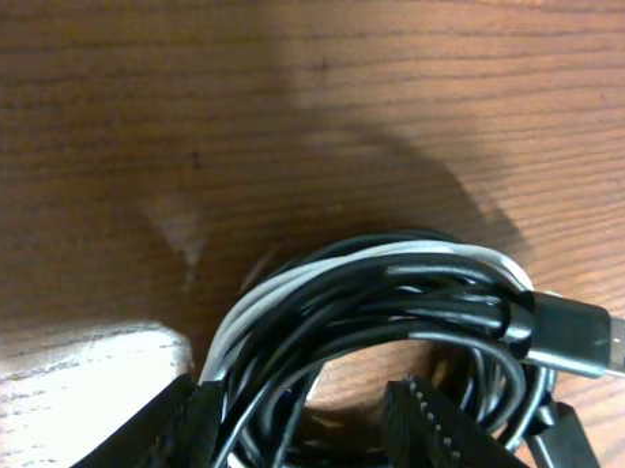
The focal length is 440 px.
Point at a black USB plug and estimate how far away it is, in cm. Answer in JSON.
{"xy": [583, 342], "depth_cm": 10.7}
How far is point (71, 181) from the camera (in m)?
0.09
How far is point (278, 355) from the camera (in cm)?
9.9
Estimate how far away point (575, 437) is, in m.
0.12
